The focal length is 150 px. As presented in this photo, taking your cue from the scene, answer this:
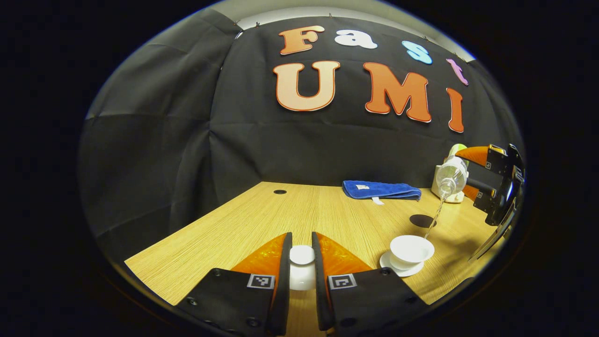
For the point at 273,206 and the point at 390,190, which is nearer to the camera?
the point at 273,206

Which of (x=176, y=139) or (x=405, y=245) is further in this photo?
(x=176, y=139)

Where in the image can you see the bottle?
[451, 177]

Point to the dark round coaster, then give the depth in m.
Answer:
[422, 220], 0.330 m

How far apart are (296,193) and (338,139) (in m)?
0.34

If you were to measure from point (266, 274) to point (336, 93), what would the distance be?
0.75 m

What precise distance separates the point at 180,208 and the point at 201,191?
15.8cm

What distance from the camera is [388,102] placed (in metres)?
0.55

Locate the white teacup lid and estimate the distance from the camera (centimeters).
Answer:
(302, 267), 9.2 centimeters

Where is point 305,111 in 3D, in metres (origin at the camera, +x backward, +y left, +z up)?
(-0.651, -0.029, 0.327)

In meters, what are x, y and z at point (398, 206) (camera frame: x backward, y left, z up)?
(-0.476, -0.382, -0.149)

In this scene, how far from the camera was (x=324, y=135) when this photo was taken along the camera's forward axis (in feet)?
2.21

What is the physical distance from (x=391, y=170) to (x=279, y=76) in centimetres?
78.4

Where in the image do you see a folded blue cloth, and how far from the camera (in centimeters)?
[381, 189], 60.7 centimeters

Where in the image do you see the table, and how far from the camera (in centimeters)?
(243, 220), 37.3 centimeters

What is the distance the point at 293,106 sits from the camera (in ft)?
2.14

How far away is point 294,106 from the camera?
652 mm

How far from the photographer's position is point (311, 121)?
2.176ft

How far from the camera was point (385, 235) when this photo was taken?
0.30 metres

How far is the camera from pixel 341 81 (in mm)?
576

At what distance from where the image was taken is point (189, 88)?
40.2cm

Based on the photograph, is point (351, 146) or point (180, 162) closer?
point (180, 162)
